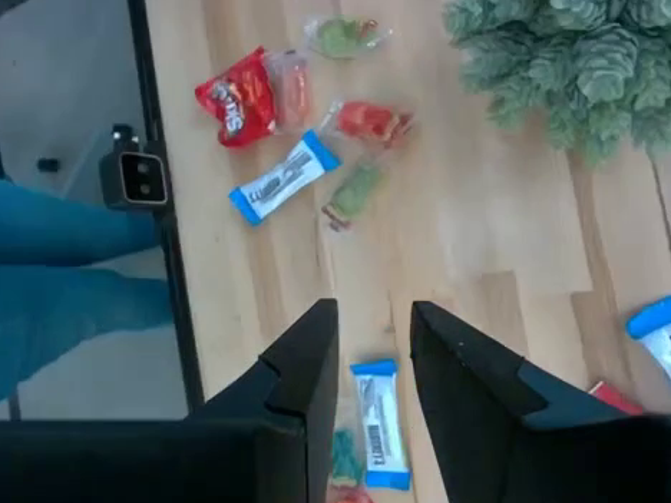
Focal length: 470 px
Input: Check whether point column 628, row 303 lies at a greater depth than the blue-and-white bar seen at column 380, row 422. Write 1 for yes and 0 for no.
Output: 0
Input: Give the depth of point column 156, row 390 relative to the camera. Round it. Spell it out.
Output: One hundred fifty-seven centimetres
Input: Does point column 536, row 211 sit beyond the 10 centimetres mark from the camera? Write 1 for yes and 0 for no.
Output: 1
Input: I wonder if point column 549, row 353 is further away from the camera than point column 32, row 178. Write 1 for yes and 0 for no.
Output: 0
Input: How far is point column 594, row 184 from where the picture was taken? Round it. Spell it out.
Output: Twenty-eight centimetres
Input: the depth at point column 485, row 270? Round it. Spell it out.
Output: Thirty-one centimetres
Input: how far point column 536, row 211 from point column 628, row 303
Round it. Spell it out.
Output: Eight centimetres
